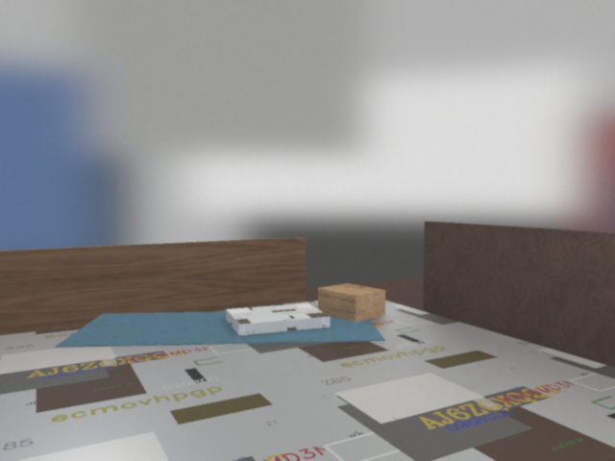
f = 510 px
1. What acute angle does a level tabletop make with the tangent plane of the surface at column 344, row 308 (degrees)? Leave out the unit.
90
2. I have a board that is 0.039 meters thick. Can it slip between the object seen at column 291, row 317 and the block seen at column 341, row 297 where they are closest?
no
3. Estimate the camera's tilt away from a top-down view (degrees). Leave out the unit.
86
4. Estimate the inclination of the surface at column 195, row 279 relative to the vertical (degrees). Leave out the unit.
0
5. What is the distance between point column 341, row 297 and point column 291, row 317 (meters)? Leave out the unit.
0.125
